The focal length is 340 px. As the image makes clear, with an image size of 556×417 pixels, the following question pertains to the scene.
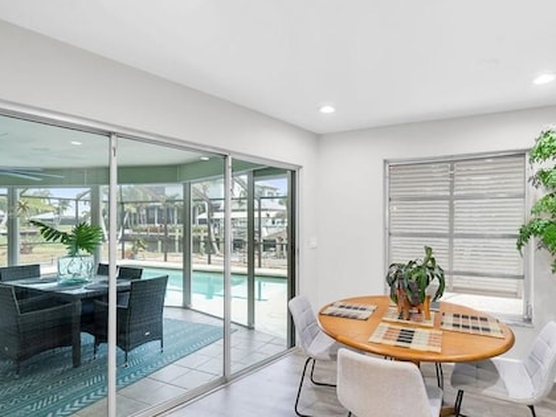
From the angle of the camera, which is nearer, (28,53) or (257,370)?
(28,53)

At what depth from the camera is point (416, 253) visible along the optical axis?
12.4ft

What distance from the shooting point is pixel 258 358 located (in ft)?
12.0

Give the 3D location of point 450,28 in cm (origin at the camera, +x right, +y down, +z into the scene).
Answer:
(100, -103, 191)

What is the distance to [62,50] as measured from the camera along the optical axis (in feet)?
7.49

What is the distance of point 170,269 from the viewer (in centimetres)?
315

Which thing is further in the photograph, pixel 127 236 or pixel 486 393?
pixel 127 236

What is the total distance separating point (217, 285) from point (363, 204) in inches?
75.3

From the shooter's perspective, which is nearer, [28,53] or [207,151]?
[28,53]

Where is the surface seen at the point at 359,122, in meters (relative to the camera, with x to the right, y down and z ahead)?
(0.94, -0.97, 3.85)

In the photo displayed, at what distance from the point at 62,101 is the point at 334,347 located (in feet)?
8.15

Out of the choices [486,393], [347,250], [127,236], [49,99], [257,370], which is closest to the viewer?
[486,393]

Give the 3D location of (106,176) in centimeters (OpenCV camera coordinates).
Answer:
(-119, -22, 260)

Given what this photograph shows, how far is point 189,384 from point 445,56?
3.28 meters

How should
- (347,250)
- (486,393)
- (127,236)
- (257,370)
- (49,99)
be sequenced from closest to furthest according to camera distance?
1. (486,393)
2. (49,99)
3. (127,236)
4. (257,370)
5. (347,250)

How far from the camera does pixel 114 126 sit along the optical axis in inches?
99.0

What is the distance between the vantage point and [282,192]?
409 cm

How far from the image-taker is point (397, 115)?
3558 mm

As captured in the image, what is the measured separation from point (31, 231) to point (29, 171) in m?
0.37

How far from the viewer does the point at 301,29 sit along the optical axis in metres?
2.03

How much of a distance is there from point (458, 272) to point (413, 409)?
7.83 feet

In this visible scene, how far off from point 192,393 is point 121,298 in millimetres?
1030

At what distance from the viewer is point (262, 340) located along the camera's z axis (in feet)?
13.0
